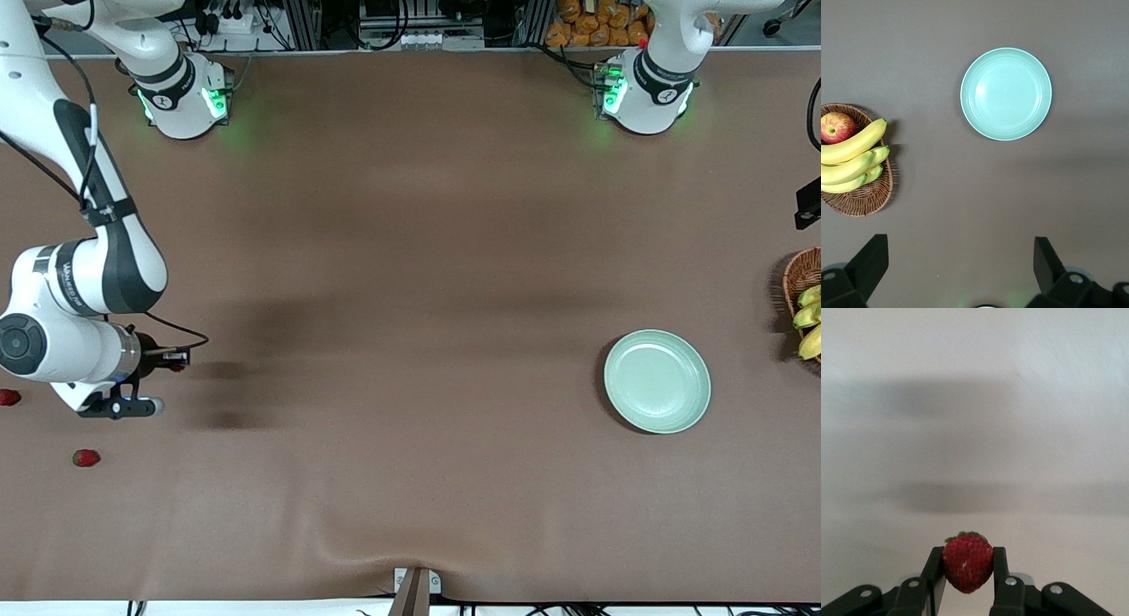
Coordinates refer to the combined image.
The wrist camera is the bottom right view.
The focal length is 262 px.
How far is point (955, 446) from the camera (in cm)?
24.3
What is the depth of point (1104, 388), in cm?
21.7
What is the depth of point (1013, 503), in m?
0.256
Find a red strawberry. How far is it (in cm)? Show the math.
Location: (967, 561)
Edge pixels: (967, 532), (967, 593)
Size in pixels = 593 − 532 = 61 px
Actual size ≈ 3.3 cm
Depth = focal length × actual size / size in pixels = 262 × 3.3 / 61 = 14.2 cm
